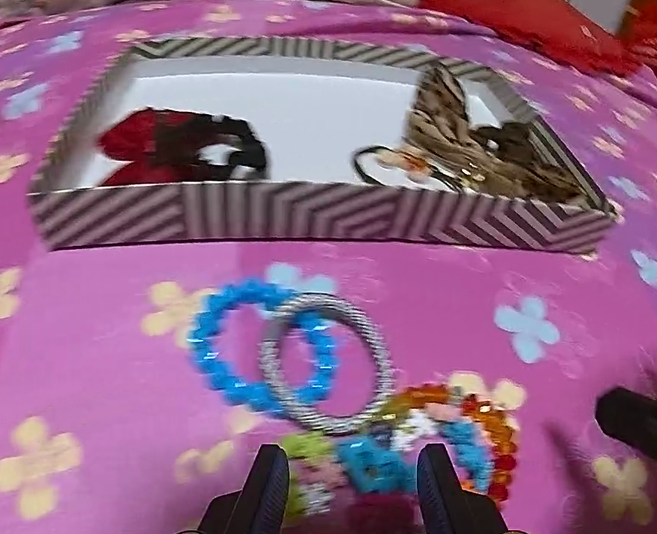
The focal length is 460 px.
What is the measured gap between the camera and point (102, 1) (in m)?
0.657

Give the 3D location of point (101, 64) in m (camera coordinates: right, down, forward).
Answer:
(-0.231, -0.217, 0.396)

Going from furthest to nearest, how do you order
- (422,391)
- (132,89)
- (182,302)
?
(132,89), (182,302), (422,391)

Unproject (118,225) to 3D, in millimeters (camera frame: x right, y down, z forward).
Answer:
(-102, -23, 205)

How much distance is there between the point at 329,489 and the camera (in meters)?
0.141

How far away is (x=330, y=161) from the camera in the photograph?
0.287 m

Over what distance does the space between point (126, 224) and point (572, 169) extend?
0.280 meters

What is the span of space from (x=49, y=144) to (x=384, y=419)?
11.82 inches

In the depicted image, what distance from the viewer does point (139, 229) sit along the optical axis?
210 millimetres

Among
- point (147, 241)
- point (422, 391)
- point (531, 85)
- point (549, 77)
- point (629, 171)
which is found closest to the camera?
point (422, 391)

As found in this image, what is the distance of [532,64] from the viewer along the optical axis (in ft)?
1.880

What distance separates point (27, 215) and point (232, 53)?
0.220m

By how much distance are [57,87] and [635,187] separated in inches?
20.78

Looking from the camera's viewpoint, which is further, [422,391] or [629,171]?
[629,171]

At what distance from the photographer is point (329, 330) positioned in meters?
0.194

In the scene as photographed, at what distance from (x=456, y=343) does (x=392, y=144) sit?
0.167 meters

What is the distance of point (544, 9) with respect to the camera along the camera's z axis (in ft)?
2.166

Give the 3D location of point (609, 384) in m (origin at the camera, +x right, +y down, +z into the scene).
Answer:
(0.141, 0.054, 0.192)

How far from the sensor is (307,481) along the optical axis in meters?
0.142

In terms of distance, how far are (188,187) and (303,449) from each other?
0.122 meters

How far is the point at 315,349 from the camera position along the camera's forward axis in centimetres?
18.5

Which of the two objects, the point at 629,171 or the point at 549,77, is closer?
the point at 629,171
